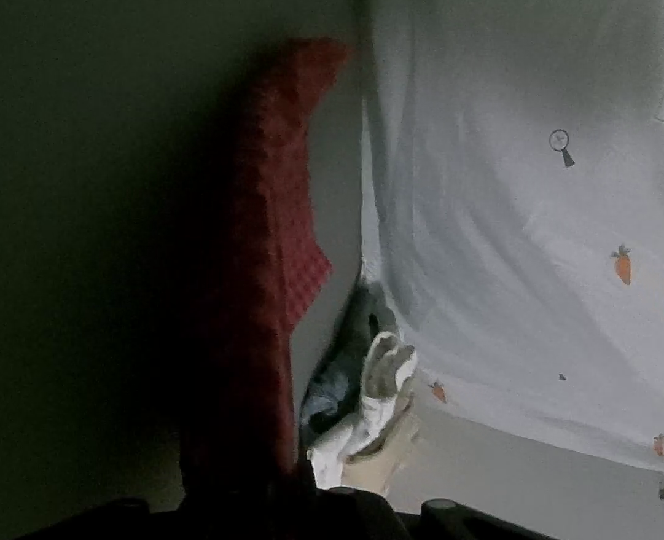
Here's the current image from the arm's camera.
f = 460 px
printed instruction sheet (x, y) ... not visible
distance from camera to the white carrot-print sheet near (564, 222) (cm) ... 57.7
